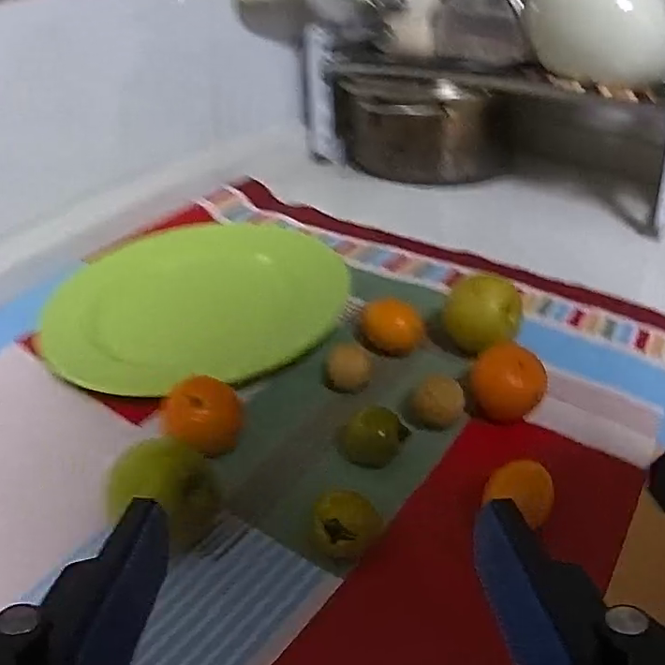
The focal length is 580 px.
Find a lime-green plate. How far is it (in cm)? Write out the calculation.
Pixel: (231, 303)
Opposite edges: (38, 333), (348, 282)
Size in the image = √((348 − 38)² + (333 − 282)²) = 314 px
Actual size ≈ 21.7 cm
Depth = focal length × actual size ÷ size in the image = 580 × 21.7 ÷ 314 = 40.1 cm
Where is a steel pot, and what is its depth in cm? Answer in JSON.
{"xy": [408, 130], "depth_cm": 55.0}
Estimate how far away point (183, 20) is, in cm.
46.2
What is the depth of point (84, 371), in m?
0.33
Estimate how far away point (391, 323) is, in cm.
33.7
